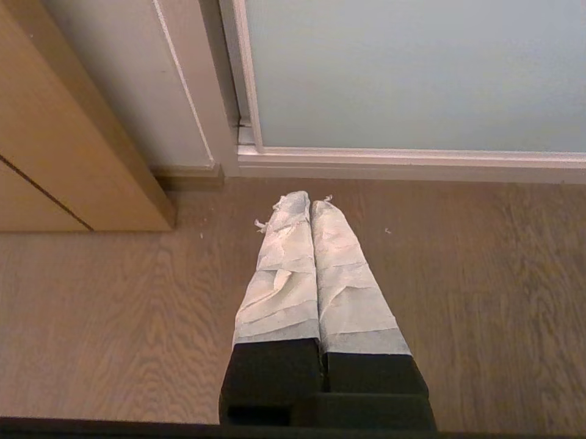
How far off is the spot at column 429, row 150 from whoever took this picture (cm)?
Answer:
The spot at column 429, row 150 sits about 78.0 centimeters away.
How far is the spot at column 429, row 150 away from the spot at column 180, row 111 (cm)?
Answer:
approx 47.2 centimeters
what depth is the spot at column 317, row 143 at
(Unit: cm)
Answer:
That's 76.0 centimeters.
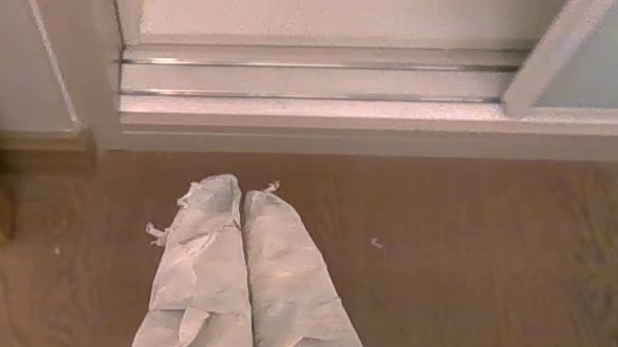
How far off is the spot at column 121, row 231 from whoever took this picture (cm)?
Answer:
The spot at column 121, row 231 sits about 75.7 centimeters away.
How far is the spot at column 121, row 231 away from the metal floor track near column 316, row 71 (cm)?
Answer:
approx 29.2 centimeters
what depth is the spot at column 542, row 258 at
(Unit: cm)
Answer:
That's 81.9 centimeters.
